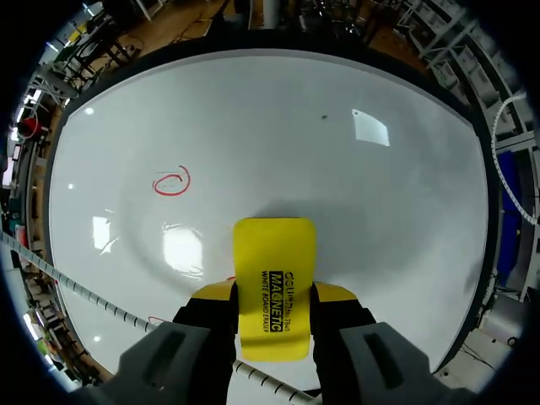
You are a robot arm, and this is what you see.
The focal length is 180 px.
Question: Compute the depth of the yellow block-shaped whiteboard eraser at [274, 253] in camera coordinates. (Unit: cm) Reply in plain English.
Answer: In this image, the depth of the yellow block-shaped whiteboard eraser at [274, 253] is roughly 9.1 cm.

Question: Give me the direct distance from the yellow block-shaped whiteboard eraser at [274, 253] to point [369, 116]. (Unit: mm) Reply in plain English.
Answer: The 3D distance between the yellow block-shaped whiteboard eraser at [274, 253] and point [369, 116] comes to 156 mm.

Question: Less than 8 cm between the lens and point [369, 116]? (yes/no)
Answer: no

